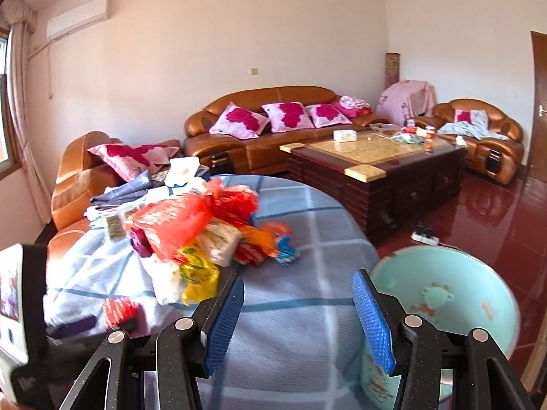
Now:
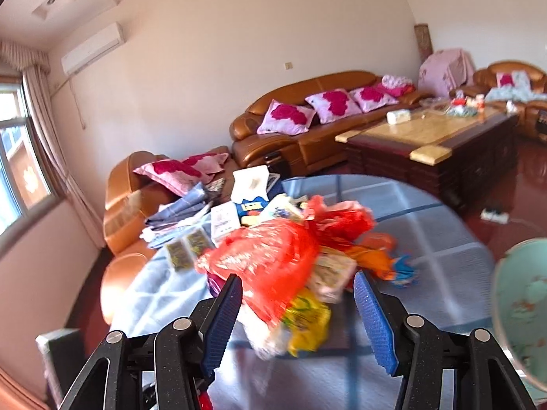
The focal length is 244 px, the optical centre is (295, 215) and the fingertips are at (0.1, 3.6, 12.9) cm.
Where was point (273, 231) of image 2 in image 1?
[181, 199]
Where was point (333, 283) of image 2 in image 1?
[220, 247]
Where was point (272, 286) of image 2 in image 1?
[171, 237]
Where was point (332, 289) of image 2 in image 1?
[219, 251]
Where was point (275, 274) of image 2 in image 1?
[174, 228]
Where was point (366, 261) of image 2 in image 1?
[254, 238]
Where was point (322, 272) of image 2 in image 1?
[215, 239]
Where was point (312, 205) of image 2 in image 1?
[213, 184]
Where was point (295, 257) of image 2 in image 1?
[190, 217]
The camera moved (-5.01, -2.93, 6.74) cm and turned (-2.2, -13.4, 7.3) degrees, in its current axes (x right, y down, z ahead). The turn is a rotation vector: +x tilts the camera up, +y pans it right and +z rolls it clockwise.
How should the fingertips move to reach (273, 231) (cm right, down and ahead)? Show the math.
Match in image 1: (181, 199)
Lens distortion: too large to triangulate
Depth by eye ≈ 20.6 cm
Right of the camera = (x - centre x) × depth / focal length = (273 - 295) × 20.6 / 244 = -1.9 cm
Down from the camera = (y - centre y) × depth / focal length = (231 - 215) × 20.6 / 244 = 1.4 cm
Offset = (right, down, depth) - fingertips = (-1.9, 1.4, 20.6) - (0.1, 3.6, 12.9) = (-2.0, -2.2, 7.7) cm
If I closed now, would that point be between the fingertips? no
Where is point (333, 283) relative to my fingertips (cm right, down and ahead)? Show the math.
Match in image 1: (220, 247)
Lens distortion: too large to triangulate
Depth by eye ≈ 21.9 cm
Right of the camera ≈ 3.5 cm
Down from the camera ≈ 6.3 cm
Offset = (right, down, depth) - fingertips = (3.5, 6.3, 21.9) - (0.1, 3.6, 12.9) = (3.4, 2.7, 9.0) cm
If I closed now, would that point be between the fingertips? no
